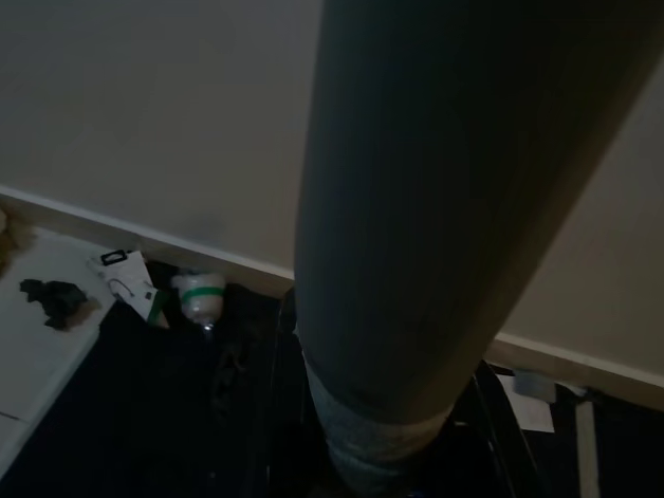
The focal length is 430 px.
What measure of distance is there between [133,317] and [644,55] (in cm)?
86.8

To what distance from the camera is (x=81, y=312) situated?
2.660 ft

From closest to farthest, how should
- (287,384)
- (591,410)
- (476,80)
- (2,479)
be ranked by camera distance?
(476,80) → (287,384) → (2,479) → (591,410)

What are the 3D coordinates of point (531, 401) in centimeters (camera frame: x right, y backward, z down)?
(35.9, -75.9, 27.4)

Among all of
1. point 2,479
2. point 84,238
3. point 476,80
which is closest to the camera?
point 476,80

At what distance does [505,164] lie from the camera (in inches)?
1.73

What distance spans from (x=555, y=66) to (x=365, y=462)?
59mm

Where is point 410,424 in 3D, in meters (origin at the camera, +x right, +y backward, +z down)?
(0.012, -0.062, 0.026)

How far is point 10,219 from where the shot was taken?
90.6 cm

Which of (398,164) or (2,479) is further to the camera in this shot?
(2,479)

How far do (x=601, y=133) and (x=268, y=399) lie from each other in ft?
0.179

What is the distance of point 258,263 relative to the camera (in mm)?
787

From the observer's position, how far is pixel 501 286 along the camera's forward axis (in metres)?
0.054

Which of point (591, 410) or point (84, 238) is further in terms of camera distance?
point (84, 238)

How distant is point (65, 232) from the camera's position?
890 mm

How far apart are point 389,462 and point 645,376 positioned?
0.850 metres

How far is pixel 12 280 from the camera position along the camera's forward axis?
2.762ft

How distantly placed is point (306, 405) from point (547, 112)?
0.050 metres

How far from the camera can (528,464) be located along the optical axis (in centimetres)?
6.0

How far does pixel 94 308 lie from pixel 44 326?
0.291ft

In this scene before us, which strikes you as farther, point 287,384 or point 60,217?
point 60,217

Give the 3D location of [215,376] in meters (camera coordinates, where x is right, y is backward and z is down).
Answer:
(-0.199, -0.731, 0.219)

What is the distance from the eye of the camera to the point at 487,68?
0.040 m
